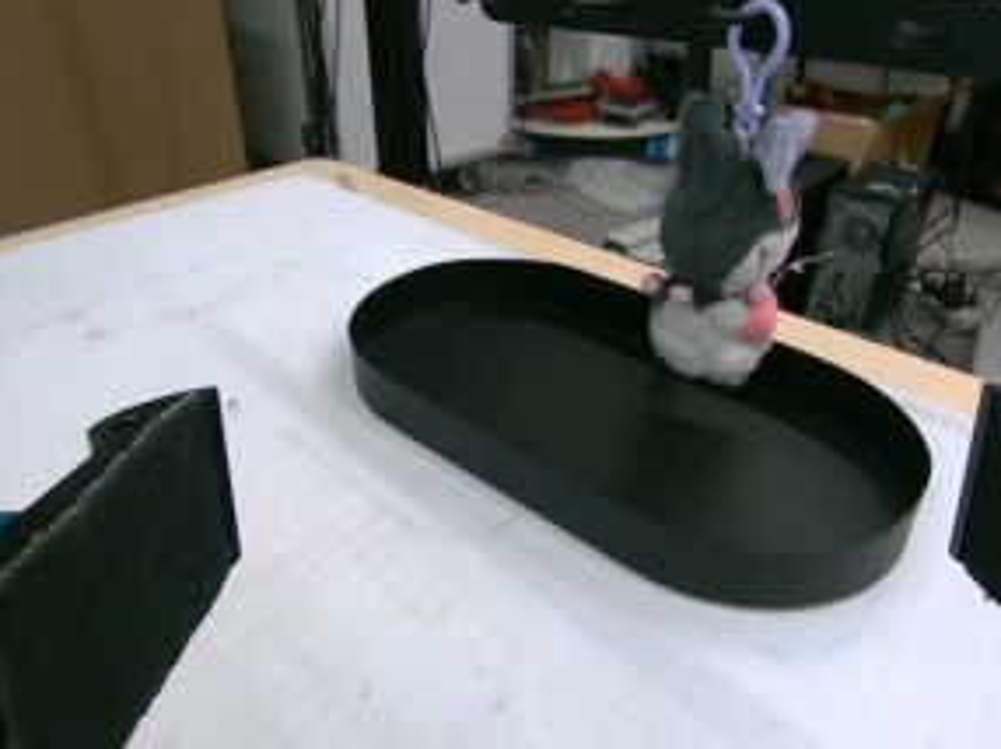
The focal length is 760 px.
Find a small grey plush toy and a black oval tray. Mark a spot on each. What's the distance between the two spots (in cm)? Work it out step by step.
Small grey plush toy: pixel (729, 218), depth ≈ 32.4 cm
Black oval tray: pixel (743, 488), depth ≈ 33.8 cm
Offset across the image ≈ 11.7 cm
Depth offset = 33.8 − 32.4 = 1.4 cm
Distance = √(offset across the image² + depth offset²) = √(11.7² + 1.4²) = 11.8 cm
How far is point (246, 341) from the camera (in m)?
0.443
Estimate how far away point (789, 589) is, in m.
0.273
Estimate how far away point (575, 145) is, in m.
3.069
